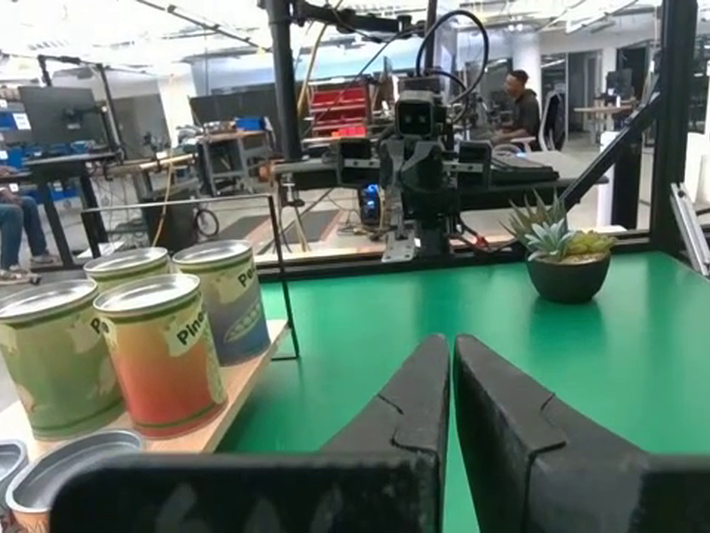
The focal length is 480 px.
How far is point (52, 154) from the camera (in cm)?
366.9
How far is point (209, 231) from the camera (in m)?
4.693
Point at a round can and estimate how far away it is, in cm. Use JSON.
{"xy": [154, 319], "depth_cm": 30.8}
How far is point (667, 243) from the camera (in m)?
0.730
